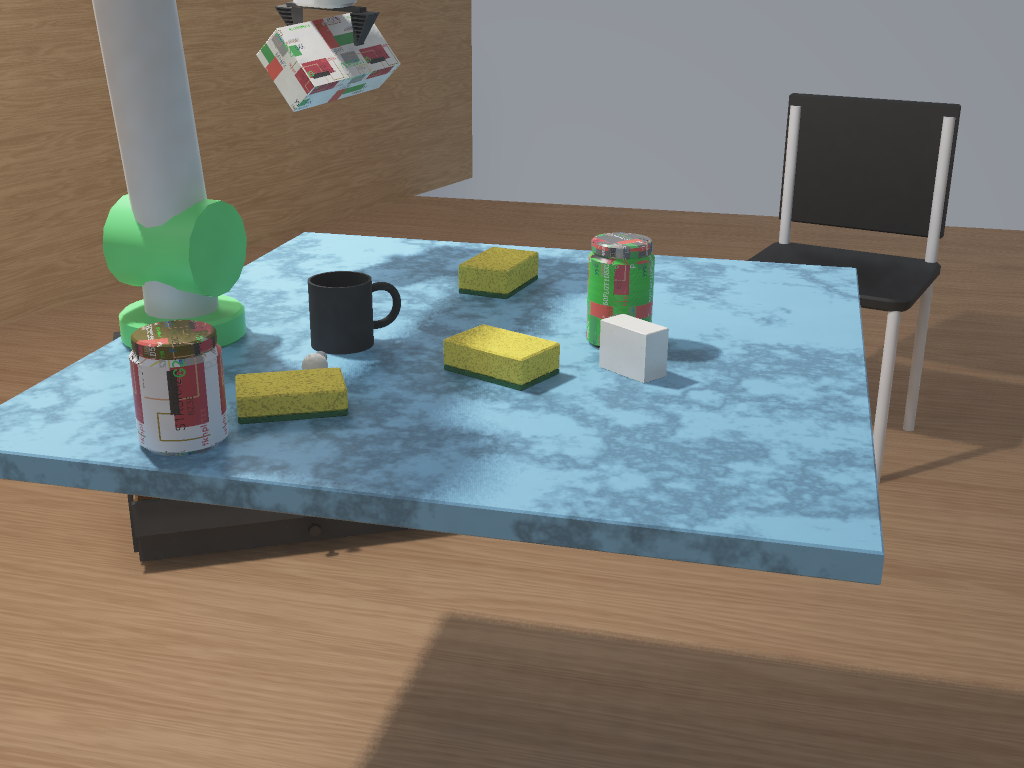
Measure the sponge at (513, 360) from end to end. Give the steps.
True span ≈ 12.8 cm
Endpoints: (444, 343), (558, 371)
Apparent span = √((558 − 444)² + (371 − 343)²) = 117 px
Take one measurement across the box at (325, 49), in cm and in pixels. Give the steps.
True span ≈ 10.5 cm
Endpoints: (317, 20), (339, 98)
Apparent span = √((339 − 317)² + (98 − 20)²) = 81 px
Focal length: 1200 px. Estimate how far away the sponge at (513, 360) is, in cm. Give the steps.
Distance from the camera = focal length × true span / apparent span = 1200 × 12.8 / 117 = 131.3 cm
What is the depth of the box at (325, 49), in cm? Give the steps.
Distance from the camera = focal length × true span / apparent span = 1200 × 10.5 / 81 = 155.6 cm
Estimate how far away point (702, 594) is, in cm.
238.3
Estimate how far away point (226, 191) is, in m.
4.813
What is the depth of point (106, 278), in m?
4.346
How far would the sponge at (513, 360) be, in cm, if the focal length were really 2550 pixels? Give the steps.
Distance from the camera = focal length × true span / apparent span = 2550 × 12.8 / 117 = 279.0 cm
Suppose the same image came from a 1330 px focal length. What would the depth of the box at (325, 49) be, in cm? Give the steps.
Distance from the camera = focal length × true span / apparent span = 1330 × 10.5 / 81 = 172.4 cm
